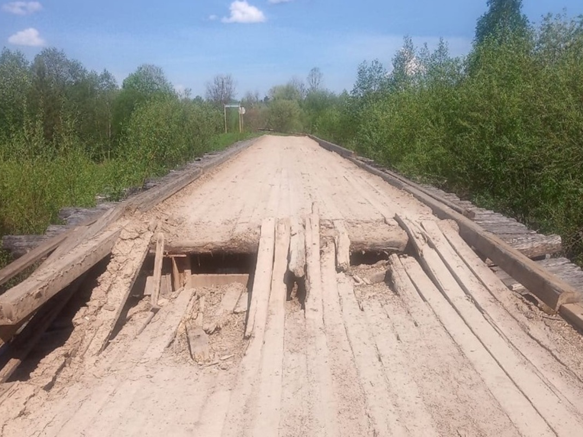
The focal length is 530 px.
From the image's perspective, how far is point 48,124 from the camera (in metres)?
18.7

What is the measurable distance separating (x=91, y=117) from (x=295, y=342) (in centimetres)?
2120

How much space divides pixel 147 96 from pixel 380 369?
2298 centimetres

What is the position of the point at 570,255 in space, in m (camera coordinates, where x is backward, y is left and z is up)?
(-9.05, -4.79, -0.64)

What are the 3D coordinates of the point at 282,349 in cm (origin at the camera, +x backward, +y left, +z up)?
(-404, 7, -100)

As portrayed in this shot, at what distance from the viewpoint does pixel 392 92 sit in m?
24.3

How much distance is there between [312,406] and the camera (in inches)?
130

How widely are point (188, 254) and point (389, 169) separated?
8.32m

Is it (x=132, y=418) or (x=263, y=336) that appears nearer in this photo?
(x=132, y=418)

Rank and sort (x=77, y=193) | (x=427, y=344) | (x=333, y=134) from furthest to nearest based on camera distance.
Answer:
(x=333, y=134) > (x=77, y=193) > (x=427, y=344)

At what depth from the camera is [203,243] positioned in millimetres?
6228

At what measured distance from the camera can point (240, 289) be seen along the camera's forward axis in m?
6.07

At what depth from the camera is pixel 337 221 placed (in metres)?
6.91

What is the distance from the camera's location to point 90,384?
3691 mm

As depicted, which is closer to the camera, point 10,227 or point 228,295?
point 228,295

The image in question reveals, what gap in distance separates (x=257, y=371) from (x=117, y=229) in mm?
3000

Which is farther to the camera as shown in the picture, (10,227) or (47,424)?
(10,227)

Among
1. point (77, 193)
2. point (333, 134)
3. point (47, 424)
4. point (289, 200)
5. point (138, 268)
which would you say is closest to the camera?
point (47, 424)

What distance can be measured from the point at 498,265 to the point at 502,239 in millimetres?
575

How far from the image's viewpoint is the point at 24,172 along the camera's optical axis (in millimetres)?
9771

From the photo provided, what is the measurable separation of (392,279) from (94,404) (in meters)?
3.18

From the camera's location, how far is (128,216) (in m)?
6.72

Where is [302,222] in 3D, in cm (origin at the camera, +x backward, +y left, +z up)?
(-655, -14, -5)
